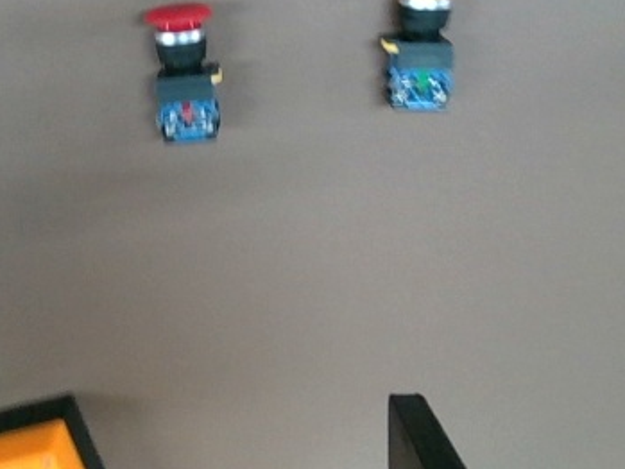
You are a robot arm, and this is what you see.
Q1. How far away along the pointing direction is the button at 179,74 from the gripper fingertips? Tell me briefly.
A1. 0.244 meters.

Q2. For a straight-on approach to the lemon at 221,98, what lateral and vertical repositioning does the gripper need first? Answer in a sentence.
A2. I don't see a lemon.

